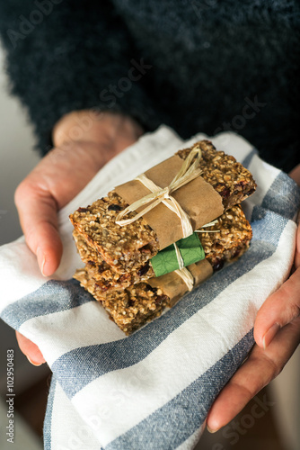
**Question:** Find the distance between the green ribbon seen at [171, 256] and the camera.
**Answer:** Its depth is about 38.5 cm.

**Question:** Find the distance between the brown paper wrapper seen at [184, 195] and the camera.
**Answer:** Its depth is about 38.6 cm.

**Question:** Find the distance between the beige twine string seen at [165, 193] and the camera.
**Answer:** Its depth is about 38.0 cm.

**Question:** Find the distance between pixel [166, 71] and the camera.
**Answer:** Its depth is about 53.5 cm.

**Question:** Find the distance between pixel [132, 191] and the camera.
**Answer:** Its depth is about 39.2 cm.

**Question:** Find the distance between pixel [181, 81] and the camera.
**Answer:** Its depth is about 52.7 cm.

